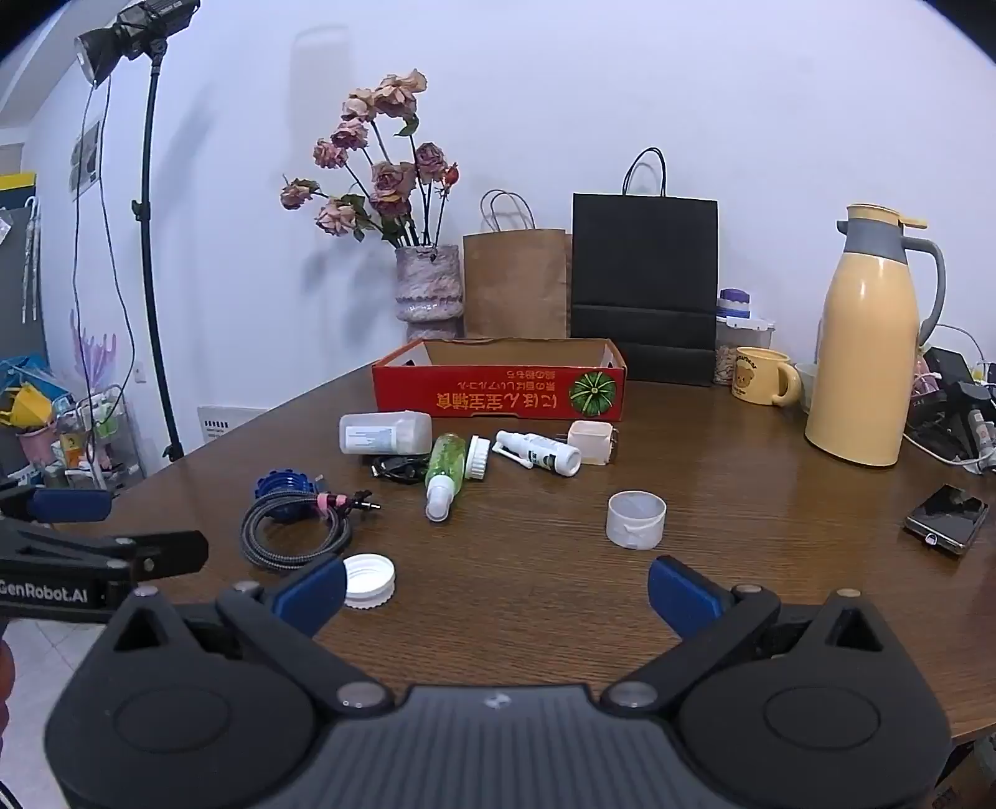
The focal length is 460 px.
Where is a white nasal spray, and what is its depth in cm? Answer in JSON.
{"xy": [530, 450], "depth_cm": 45.3}
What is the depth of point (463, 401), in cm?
59.7
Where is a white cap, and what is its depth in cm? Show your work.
Location: (479, 447)
Opposite edges: (472, 478), (481, 437)
Size in the image = √((481 − 472)² + (478 − 437)²) = 42 px
True size ≈ 3.9 cm
Distance from the camera = focal length × true size / size in the image = 460 × 3.9 / 42 = 42.7 cm
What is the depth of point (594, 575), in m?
0.30
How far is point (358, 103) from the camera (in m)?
0.62
